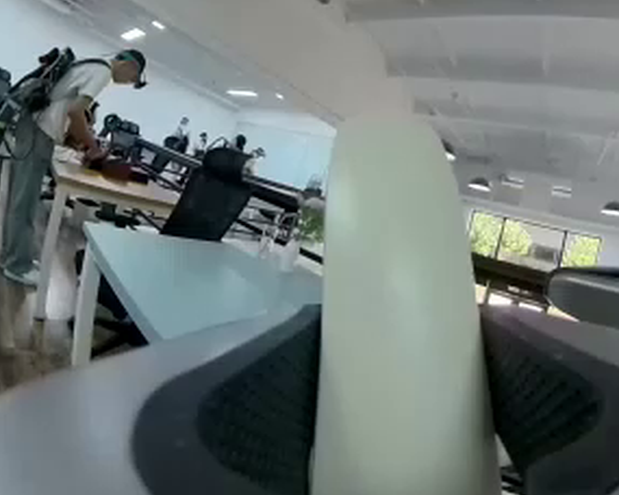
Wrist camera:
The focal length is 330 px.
Question: what depth is the point at (326, 14) at
Answer: Roughly 12.2ft

Question: Is the point at (585, 196) at a shallower depth than the handset at (398, 333)?
Answer: No

Question: Between the point at (133, 205) and the point at (509, 42), which is nearer the lens?
Answer: The point at (133, 205)

Question: Along the viewing direction, how far away is the point at (98, 48)?
Answer: Roughly 13.0ft

Question: Are the camera and the point at (476, 7) separated by more than 20ft?
Answer: No

Question: Find the real distance, not the image one, between the point at (476, 7) and the handset at (398, 333).
Answer: Roughly 13.2ft

Question: Is the camera more than 6ft away from the point at (342, 46)?
Answer: Yes

